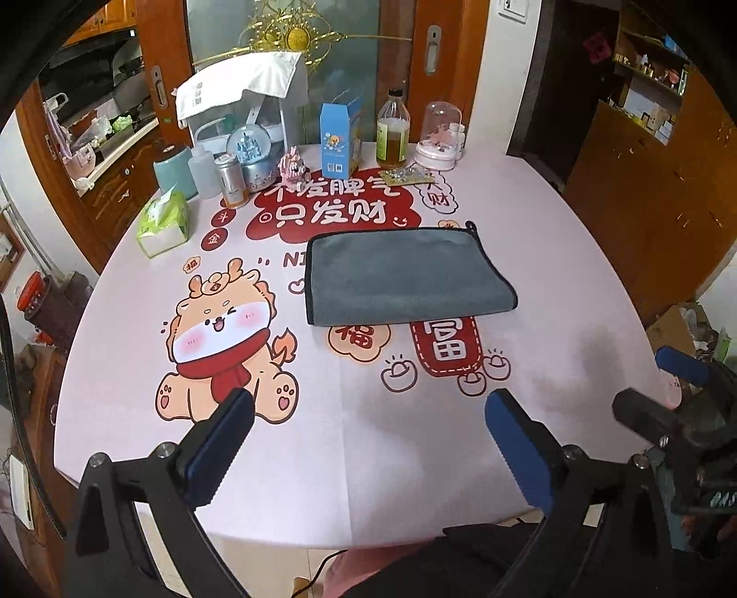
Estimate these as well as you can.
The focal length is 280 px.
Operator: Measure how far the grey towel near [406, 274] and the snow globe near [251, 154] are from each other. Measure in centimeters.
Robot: 42.2 cm.
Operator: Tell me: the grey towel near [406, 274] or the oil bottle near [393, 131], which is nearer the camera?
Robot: The grey towel.
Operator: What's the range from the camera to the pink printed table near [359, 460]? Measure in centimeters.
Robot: 28.1 cm.
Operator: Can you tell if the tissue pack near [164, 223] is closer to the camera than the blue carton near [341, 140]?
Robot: Yes.
